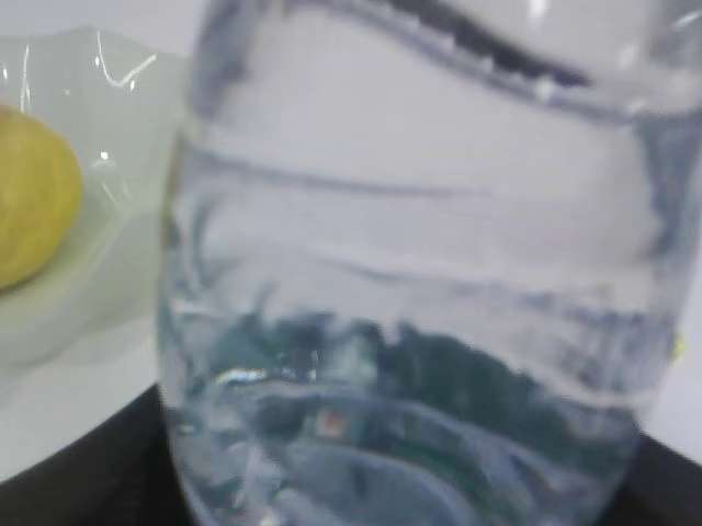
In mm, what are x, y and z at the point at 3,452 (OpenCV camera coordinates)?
(-105, 62, 164)

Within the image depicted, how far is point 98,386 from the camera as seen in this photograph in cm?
18.5

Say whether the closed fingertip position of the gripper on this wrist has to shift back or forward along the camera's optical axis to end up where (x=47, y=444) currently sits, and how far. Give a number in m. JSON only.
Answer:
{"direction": "forward", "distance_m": 0.046}

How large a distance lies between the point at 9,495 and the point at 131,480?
0.01 metres

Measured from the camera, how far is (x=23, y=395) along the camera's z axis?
18.0 centimetres

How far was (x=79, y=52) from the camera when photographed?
11.12 inches

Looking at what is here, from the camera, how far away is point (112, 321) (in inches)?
8.06

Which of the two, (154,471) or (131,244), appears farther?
(131,244)

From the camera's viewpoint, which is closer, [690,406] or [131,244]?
[690,406]

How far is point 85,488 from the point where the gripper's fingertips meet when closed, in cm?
6.3

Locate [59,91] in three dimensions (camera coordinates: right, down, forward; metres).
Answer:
(-0.150, -0.079, 0.280)

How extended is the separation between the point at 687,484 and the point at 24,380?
0.630 ft

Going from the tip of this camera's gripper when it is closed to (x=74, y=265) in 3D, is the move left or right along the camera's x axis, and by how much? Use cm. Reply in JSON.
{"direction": "left", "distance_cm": 11.6}

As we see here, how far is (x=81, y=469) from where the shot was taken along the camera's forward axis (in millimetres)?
74

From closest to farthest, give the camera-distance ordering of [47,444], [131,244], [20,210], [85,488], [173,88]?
[85,488] → [47,444] → [20,210] → [131,244] → [173,88]

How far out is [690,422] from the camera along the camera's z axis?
19.1 centimetres

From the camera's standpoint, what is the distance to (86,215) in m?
0.25

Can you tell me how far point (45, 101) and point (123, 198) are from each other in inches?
2.82

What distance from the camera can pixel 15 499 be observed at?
66mm

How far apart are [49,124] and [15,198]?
107mm

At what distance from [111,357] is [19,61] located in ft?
0.58

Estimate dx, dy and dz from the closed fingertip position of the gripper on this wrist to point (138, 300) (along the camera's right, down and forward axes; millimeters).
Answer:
(-86, -10, 92)

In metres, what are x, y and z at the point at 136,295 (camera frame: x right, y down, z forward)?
(-0.085, 0.020, 0.215)

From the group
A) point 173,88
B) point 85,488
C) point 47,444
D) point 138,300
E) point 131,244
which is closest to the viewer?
point 85,488

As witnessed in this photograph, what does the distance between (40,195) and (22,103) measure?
109 millimetres

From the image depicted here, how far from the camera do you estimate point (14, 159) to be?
0.19m

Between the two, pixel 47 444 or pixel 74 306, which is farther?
pixel 74 306
